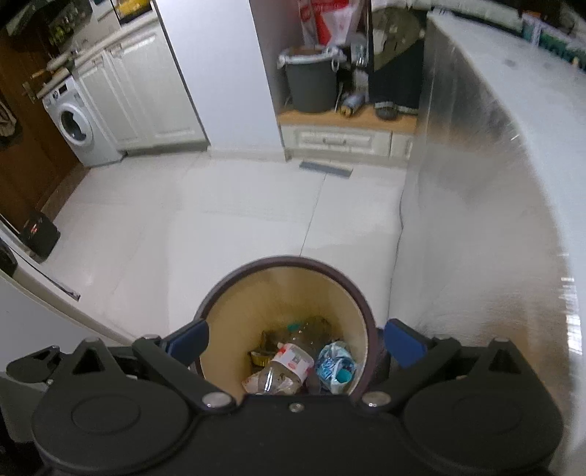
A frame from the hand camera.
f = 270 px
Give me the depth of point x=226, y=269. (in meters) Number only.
1.022
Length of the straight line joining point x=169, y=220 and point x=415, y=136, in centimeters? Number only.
114.5
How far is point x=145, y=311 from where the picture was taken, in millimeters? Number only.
972
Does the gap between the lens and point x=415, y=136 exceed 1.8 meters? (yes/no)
No.
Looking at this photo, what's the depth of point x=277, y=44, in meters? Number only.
0.930
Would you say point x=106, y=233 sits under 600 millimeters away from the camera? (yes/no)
No.
